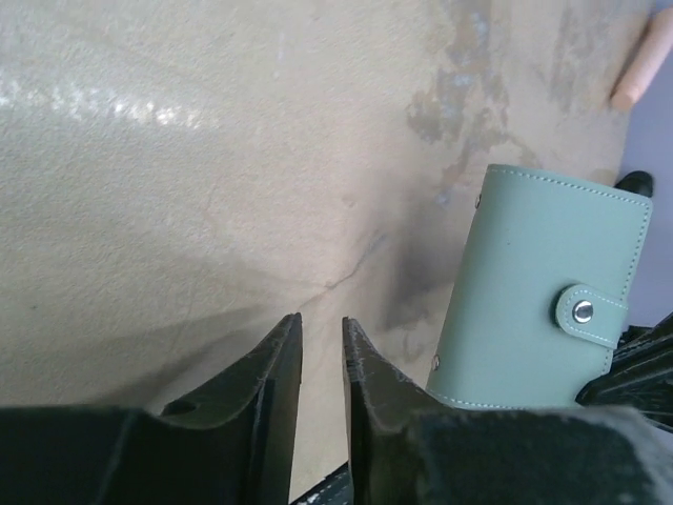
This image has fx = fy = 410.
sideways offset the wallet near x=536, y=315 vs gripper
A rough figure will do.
right: 9 cm
